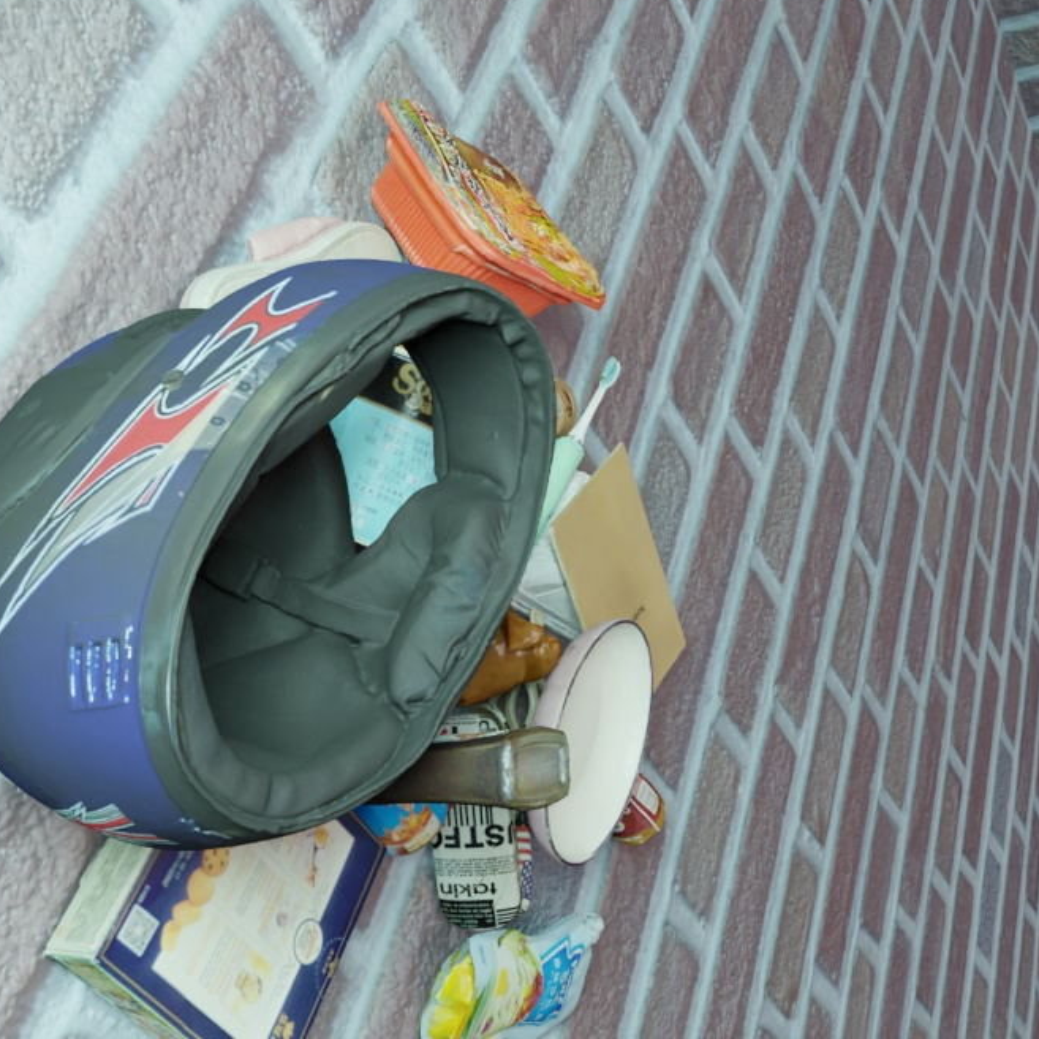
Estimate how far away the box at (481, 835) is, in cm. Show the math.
Opposite edges: (476, 706), (484, 929)
True span ~ 17.0 cm
Span in pixels = sqrt((484 - 476)**2 + (929 - 706)**2) = 223 px
Focal length ~ 1450 px
Distance = focal length * true span / span in pixels = 1450 * 17.0 / 223 = 110.5 cm
